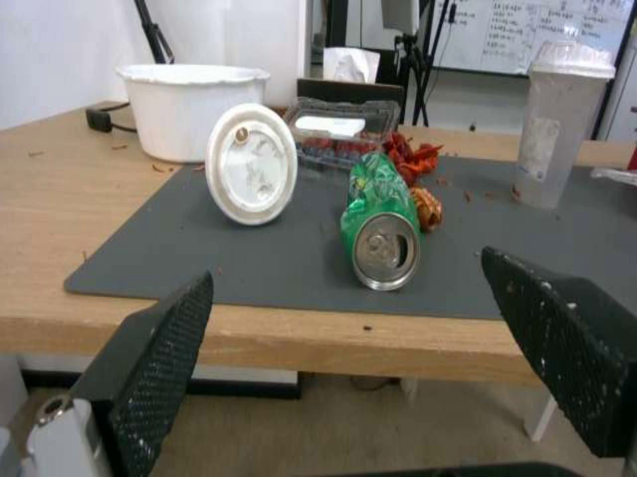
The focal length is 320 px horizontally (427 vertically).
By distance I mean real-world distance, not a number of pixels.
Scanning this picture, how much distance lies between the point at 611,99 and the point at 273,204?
3.32 metres

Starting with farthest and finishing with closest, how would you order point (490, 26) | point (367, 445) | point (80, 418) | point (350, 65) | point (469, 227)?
point (490, 26)
point (367, 445)
point (350, 65)
point (469, 227)
point (80, 418)

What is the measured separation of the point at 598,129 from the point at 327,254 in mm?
3357

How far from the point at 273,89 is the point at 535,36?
243.8 cm

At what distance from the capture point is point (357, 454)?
3.345 ft

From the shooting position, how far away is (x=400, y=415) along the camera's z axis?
1.14 meters

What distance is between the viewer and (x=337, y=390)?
47.20 inches

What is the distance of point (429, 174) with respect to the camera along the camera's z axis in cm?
51.8

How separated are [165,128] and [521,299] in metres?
0.47

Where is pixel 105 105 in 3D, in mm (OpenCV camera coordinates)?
(-512, -248, 772)

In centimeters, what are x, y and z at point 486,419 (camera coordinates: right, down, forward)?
(60.7, 48.1, 115.5)

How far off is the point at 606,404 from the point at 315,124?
541mm

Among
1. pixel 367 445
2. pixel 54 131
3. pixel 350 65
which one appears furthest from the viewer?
pixel 367 445

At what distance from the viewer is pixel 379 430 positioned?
108.9cm

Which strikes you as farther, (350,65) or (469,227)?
(350,65)

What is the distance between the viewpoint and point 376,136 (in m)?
0.53

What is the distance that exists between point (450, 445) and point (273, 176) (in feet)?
3.45

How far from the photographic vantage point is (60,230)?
316mm

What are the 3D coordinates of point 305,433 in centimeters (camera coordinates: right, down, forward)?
(-4.0, 47.5, 106.2)

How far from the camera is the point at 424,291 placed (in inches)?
10.62

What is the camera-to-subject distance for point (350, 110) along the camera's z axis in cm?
58.4

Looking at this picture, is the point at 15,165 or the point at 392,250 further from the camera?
the point at 15,165

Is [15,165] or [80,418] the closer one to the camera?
[80,418]
